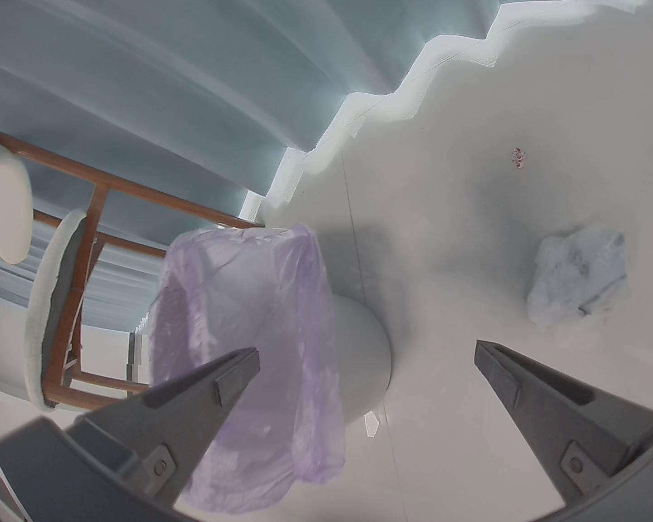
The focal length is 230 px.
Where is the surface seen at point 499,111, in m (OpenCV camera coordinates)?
(0.247, -0.217, 0.241)

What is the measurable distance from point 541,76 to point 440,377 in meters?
0.46

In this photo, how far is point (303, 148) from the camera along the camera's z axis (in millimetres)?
479

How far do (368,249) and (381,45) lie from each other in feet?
1.12

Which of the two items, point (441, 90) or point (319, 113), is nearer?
point (441, 90)

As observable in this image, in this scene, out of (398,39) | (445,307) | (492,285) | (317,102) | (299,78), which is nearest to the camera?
(492,285)

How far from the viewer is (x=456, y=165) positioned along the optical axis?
282mm

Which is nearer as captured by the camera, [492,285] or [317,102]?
[492,285]

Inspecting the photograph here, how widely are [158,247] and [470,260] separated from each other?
2.809ft

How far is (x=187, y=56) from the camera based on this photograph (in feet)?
0.86

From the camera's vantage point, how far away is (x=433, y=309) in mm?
268

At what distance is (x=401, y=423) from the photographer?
260 millimetres

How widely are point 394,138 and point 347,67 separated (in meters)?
0.16

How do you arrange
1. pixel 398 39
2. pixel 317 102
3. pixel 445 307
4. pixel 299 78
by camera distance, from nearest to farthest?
pixel 445 307 < pixel 398 39 < pixel 299 78 < pixel 317 102

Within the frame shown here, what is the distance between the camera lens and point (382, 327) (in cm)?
30.9

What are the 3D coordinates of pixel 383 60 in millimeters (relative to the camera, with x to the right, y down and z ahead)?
(84, -333, 300)

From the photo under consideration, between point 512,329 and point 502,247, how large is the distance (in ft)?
0.31

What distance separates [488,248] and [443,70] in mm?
365

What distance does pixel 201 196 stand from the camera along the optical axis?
620mm

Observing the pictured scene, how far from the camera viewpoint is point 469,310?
236 millimetres

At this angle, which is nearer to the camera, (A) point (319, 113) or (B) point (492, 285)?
(B) point (492, 285)

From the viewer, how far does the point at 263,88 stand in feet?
1.17

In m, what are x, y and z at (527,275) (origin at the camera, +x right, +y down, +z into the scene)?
(0.213, 0.021, 0.195)
